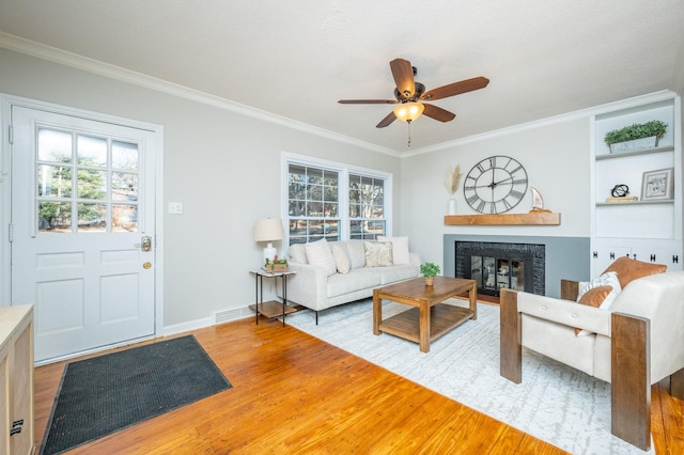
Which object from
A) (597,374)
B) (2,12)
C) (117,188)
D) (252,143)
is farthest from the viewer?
(252,143)

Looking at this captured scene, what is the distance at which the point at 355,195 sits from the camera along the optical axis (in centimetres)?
500

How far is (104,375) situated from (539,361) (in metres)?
3.47

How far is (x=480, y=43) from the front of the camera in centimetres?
225

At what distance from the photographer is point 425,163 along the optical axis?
17.4 feet

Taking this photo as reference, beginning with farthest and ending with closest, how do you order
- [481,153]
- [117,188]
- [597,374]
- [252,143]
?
1. [481,153]
2. [252,143]
3. [117,188]
4. [597,374]

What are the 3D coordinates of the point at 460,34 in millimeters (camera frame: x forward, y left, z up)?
(2150, -908, 1484)

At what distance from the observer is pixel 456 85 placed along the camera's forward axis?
88.2 inches

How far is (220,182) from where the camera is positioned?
3324 mm

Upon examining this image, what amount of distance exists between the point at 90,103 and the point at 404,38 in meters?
2.84

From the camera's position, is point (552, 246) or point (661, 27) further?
point (552, 246)

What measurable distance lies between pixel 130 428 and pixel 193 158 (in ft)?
8.20

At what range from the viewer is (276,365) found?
7.59 feet

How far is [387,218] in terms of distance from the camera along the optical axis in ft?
18.0

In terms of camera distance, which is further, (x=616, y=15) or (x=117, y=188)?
(x=117, y=188)

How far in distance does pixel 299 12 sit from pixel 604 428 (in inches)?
124

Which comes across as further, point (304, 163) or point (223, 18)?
point (304, 163)

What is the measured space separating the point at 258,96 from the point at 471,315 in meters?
3.54

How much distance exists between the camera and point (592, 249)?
359 cm

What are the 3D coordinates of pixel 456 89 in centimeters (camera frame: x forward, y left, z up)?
(228, -94, 113)

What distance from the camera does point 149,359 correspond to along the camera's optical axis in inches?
94.9

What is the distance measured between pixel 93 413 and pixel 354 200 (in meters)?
4.04

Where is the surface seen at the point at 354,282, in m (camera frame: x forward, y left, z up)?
(3.55, -0.16, -0.70)
